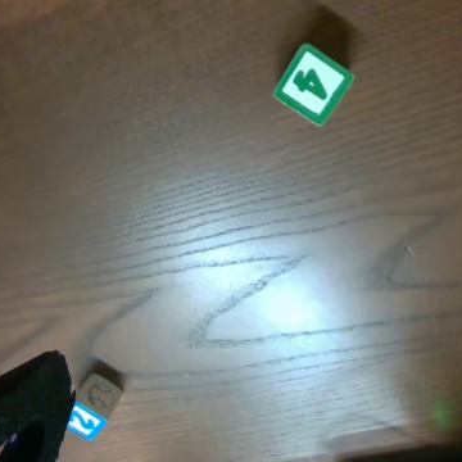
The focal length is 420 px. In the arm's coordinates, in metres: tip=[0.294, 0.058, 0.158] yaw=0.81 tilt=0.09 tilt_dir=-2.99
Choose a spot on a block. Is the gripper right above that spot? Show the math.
Block: at (315, 84)
Spot straight below the gripper: (289, 184)
Error right in the picture ~ 0.011 m
Error up in the picture ~ 0.059 m
Picture right, in the arm's axes = (cos(yaw), sin(yaw)) = (cos(0.81), sin(0.81)) = (0.689, 0.724)
Picture up, in the arm's axes = (-sin(yaw), cos(yaw)) = (-0.724, 0.689)
Move = error right * picture right + error up * picture up = 0.011 * (0.689, 0.724) + 0.059 * (-0.724, 0.689) = (-0.035, 0.049) m
New position = tip + move = (0.294, 0.058) + (-0.035, 0.049) = (0.259, 0.107) m
Distance to move = sqrt((-0.035)**2 + 0.049**2) = 0.060 m
Lined up (within 0.02 m)? 0.060 >= 0.02, so no
